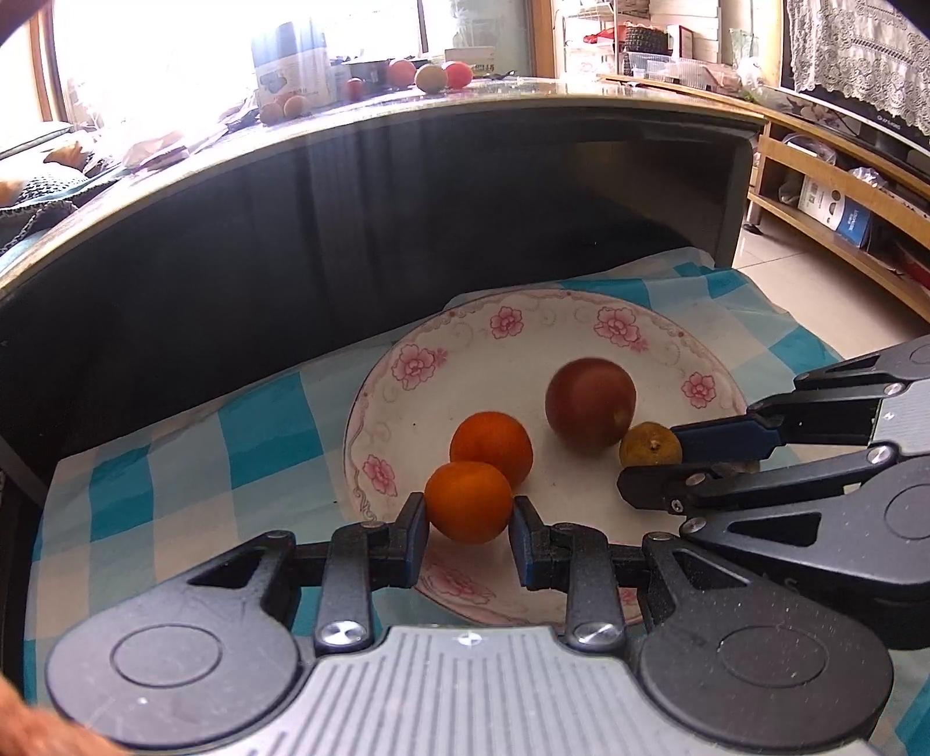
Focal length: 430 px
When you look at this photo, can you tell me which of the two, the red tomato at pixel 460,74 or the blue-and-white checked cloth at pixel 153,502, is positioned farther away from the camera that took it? the red tomato
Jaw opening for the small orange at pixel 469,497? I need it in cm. around 2.9 centimeters
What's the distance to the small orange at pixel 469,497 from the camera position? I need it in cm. around 13.8 centimeters
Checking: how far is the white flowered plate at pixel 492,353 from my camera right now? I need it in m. around 0.235 meters
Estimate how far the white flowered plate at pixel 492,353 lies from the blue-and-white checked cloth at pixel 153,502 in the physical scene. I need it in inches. around 8.4 inches
